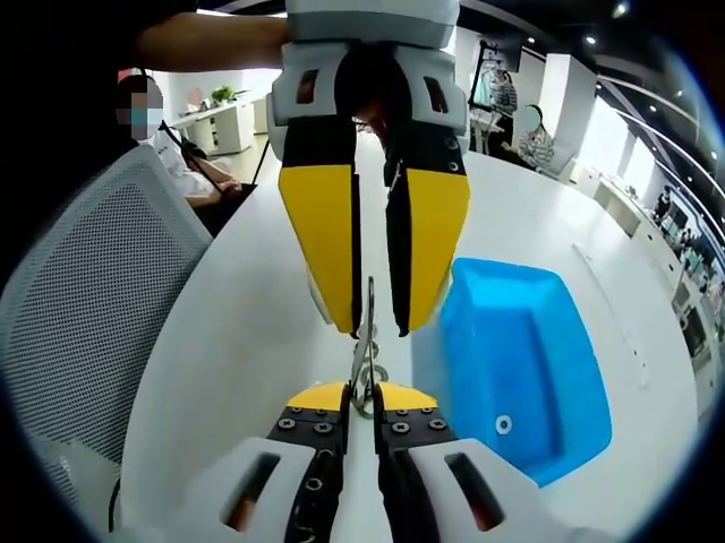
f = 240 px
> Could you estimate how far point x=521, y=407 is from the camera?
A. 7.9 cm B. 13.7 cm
B
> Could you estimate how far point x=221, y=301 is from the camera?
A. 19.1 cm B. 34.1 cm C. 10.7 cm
A
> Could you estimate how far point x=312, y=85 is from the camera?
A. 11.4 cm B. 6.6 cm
B
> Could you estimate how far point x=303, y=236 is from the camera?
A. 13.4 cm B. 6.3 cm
B
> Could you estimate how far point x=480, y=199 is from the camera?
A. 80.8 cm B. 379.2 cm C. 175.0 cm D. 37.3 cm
D
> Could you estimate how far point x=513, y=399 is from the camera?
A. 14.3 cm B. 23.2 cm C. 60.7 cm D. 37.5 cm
A
